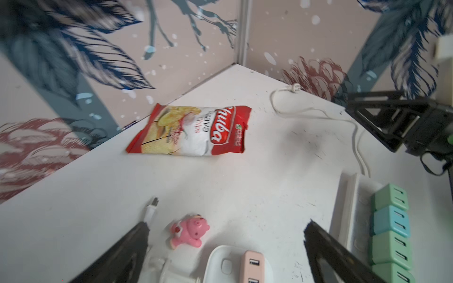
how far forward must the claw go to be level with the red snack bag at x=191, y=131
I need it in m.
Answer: 0.275 m
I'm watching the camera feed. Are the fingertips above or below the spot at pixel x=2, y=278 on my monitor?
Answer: above
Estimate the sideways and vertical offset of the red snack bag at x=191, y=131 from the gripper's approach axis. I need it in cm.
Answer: left 7.4 cm, down 6.4 cm
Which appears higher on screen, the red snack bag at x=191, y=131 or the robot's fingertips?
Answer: the red snack bag at x=191, y=131
